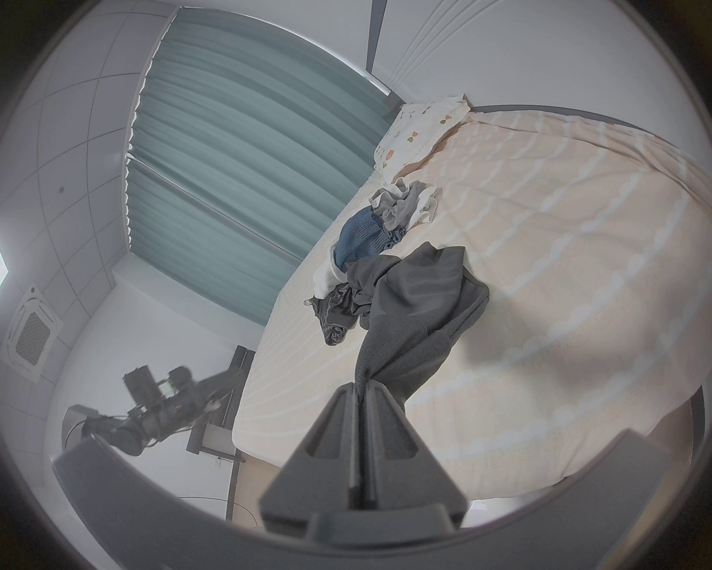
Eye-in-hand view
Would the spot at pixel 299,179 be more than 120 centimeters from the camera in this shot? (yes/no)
Yes
